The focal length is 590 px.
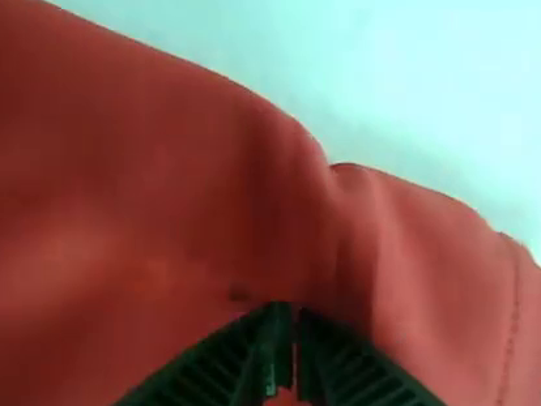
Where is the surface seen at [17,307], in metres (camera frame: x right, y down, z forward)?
(-0.057, 0.024, 0.139)

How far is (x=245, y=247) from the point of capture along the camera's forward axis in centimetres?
13.7

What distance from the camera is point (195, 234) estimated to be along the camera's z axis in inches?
5.45

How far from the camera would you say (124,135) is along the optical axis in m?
0.135

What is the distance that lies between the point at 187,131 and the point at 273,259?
0.034 meters

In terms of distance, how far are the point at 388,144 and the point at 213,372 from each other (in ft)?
0.211

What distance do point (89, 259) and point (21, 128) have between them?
0.032 metres

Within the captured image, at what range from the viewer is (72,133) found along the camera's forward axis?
135mm

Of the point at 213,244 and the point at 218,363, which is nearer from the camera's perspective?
the point at 218,363

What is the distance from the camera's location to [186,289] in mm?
141

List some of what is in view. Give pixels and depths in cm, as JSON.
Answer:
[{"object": "red shirt", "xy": [51, 214], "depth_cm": 13.7}]

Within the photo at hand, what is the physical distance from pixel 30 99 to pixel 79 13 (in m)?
0.021

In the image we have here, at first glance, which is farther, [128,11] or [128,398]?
[128,11]

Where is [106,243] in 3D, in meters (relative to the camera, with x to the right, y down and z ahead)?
(-0.037, 0.009, 0.139)

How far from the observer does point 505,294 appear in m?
0.129

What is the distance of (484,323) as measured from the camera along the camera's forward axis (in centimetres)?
13.1

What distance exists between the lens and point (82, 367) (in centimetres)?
14.3
